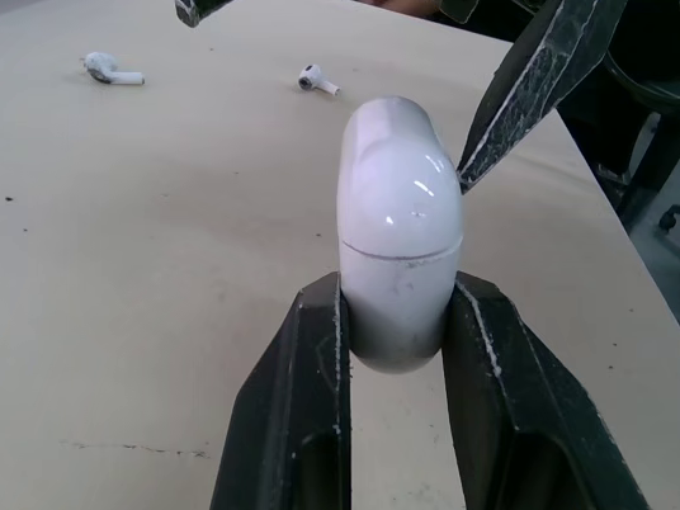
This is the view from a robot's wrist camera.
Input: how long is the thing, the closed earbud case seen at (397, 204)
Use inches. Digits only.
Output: 2.0
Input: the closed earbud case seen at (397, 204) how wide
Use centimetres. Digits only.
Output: 1.9
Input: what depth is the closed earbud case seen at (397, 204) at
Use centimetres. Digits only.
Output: 7.3
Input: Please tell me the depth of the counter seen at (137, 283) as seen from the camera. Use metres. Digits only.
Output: 0.157
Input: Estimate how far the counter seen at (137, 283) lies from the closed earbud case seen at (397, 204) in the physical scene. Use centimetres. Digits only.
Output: 11.4
